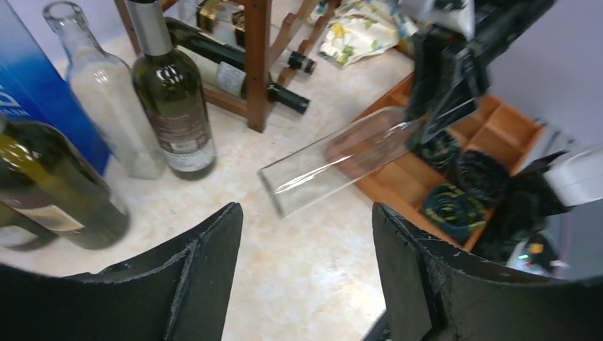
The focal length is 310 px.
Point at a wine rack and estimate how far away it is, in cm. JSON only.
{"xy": [262, 53], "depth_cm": 39.6}
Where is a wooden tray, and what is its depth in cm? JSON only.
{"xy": [497, 131], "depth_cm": 57.4}
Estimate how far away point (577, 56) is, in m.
0.565
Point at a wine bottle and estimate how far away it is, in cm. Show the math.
Location: (53, 188)
Opposite edges: (35, 221), (76, 150)
Apparent size = √((76 - 35)² + (221 - 150)²) = 82 px
Actual size ≈ 8.0 cm
Depth = focal length · actual size / apparent size = 310 · 8.0 / 82 = 30.2 cm
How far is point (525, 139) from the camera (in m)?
0.579
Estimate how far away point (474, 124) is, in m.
0.586
